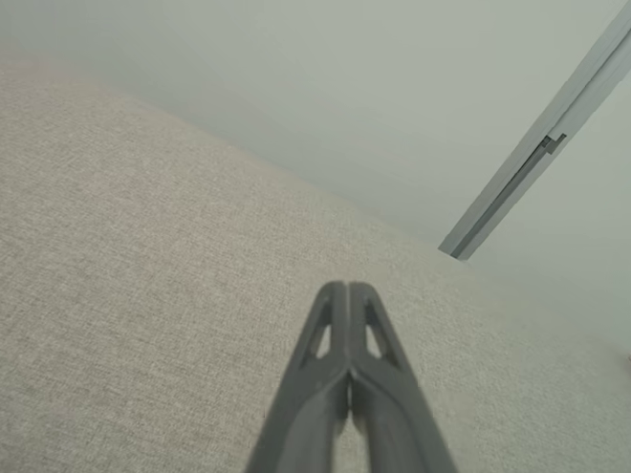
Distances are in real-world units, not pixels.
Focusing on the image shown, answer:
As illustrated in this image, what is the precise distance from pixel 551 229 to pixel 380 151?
335 millimetres

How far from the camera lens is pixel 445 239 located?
2.629ft

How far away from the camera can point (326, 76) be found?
2.223 ft

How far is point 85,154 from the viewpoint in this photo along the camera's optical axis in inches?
12.35

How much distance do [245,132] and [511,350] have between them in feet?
1.67

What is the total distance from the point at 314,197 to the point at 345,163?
313 millimetres

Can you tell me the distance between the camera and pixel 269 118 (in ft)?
2.33

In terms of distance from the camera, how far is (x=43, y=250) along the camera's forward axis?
232 millimetres

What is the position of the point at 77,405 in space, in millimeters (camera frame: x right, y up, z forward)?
(-89, -64, 179)

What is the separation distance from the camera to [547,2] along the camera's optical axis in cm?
61.8

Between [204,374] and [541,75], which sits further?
[541,75]

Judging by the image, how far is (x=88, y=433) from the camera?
173 millimetres

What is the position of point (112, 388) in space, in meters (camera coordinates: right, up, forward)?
(-0.080, -0.061, 0.190)

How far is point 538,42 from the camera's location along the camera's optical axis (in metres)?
0.64

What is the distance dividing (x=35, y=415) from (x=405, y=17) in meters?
0.63

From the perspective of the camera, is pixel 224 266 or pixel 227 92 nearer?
pixel 224 266

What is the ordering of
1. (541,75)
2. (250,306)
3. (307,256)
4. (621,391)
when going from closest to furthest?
(250,306)
(307,256)
(621,391)
(541,75)

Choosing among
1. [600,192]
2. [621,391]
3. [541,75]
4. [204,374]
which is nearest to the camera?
[204,374]

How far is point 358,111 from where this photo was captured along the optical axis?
0.70 m

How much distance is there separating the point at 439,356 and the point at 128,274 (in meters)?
0.19

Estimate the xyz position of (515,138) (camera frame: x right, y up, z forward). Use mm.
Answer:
(308, 152, 707)

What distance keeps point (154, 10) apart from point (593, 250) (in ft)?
2.60

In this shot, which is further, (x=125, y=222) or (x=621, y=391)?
(x=621, y=391)
